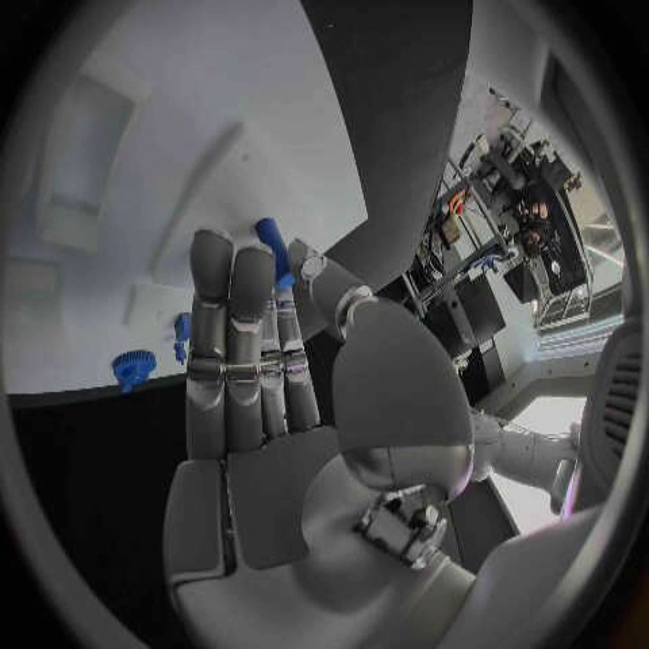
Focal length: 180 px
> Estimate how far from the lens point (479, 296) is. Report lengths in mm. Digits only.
837
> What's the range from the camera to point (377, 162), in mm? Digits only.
135
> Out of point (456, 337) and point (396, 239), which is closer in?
point (396, 239)
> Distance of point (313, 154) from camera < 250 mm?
yes
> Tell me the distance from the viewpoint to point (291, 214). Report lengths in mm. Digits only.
136
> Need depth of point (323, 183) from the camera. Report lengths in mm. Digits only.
125
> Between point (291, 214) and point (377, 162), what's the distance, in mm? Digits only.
88
